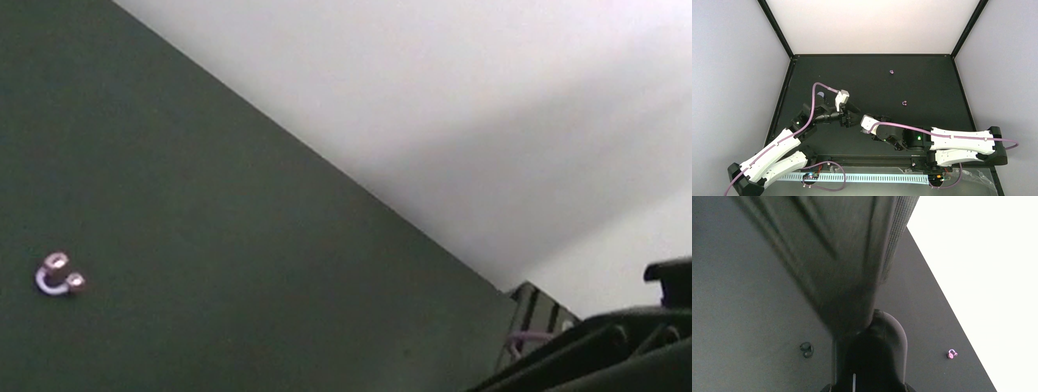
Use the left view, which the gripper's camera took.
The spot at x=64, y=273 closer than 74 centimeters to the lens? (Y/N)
Y
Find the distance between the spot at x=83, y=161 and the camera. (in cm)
About 56.8 centimeters.
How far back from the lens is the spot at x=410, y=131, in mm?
749 millimeters.
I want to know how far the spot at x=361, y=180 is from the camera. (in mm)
It's about 792 millimeters away.
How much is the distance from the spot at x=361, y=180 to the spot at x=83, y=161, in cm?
Somewhere around 32.1 centimeters.
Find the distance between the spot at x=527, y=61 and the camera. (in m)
It's 0.678 meters away.
